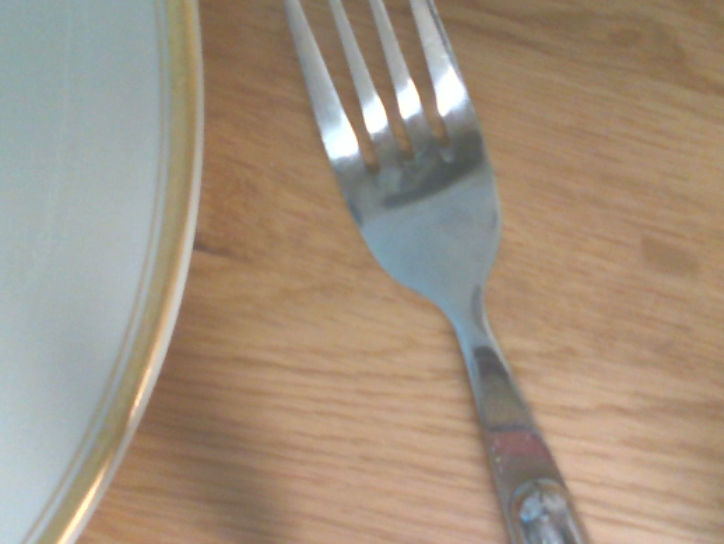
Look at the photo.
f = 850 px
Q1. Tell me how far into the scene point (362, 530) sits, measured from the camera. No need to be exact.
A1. 6 inches

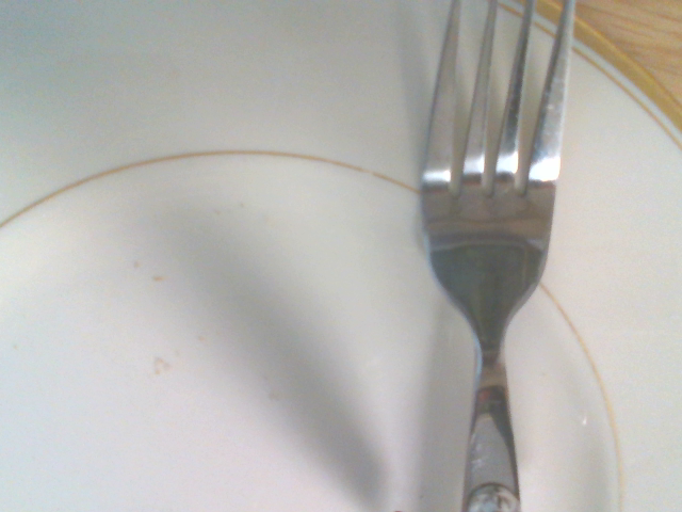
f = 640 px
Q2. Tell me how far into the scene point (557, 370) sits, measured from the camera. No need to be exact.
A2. 6 inches

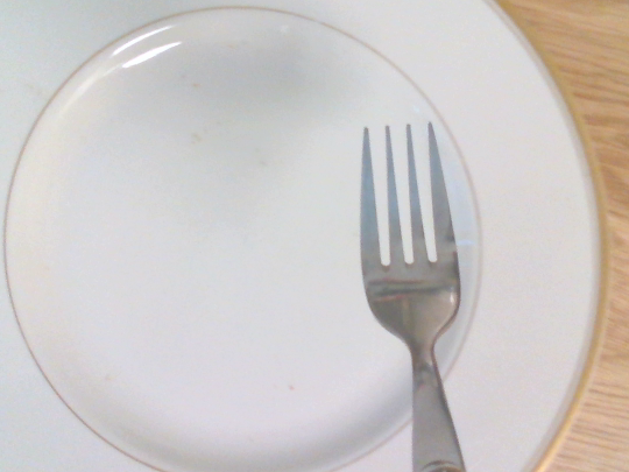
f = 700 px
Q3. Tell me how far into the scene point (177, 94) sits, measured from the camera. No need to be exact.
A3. 10 inches

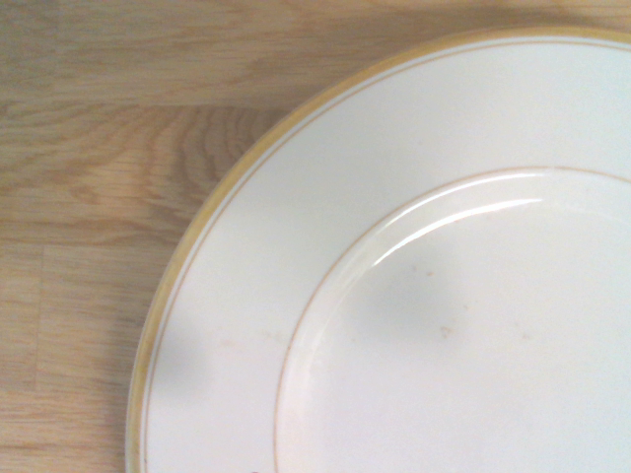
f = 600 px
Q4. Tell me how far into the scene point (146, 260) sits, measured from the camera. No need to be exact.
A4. 8 inches

